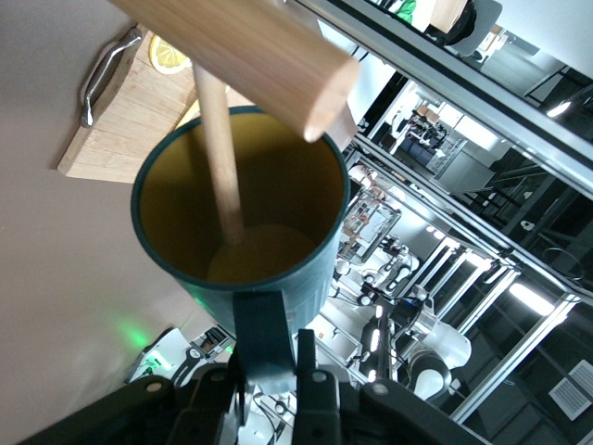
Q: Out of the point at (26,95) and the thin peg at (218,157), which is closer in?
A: The thin peg at (218,157)
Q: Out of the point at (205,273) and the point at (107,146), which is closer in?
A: The point at (205,273)
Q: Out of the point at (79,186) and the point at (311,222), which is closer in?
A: The point at (311,222)
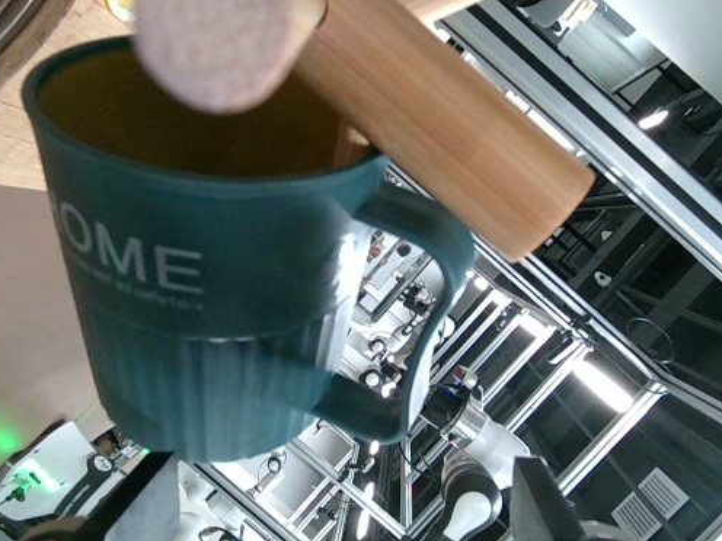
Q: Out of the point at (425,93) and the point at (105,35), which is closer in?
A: The point at (425,93)
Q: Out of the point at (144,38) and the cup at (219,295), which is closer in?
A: The point at (144,38)
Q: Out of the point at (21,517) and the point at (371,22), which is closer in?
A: The point at (371,22)
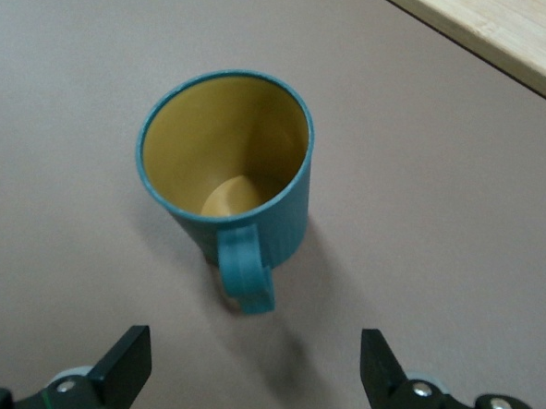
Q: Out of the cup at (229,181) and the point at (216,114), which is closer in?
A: The point at (216,114)
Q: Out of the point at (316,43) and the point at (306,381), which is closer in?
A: The point at (306,381)
